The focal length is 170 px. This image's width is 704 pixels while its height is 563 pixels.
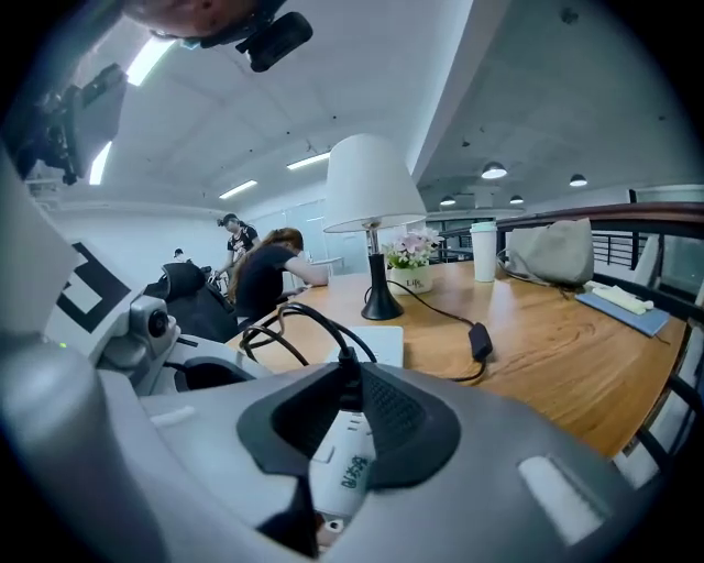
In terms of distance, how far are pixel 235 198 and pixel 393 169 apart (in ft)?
20.08

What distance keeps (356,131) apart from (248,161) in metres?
2.70

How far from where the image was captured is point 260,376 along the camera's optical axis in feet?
0.36

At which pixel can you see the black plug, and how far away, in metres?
(350, 385), 0.102 metres

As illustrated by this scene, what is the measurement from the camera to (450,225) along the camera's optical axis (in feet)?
17.56

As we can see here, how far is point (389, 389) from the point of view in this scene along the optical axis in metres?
0.08

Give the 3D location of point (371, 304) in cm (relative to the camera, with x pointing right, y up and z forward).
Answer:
(4.3, -5.0, 36.0)

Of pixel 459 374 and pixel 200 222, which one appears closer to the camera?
pixel 459 374

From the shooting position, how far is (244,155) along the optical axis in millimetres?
2951

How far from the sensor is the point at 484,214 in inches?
188.35

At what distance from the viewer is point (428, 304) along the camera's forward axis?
0.38 m

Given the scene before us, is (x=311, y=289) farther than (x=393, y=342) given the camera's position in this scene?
Yes

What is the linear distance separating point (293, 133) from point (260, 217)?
2576 mm

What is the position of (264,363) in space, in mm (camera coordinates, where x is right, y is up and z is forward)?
(-139, -131, 232)

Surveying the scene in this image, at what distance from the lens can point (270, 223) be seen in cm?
443.2

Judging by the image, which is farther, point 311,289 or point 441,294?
point 311,289

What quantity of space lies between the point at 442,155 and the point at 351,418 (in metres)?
4.99

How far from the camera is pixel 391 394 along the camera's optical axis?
0.07 metres
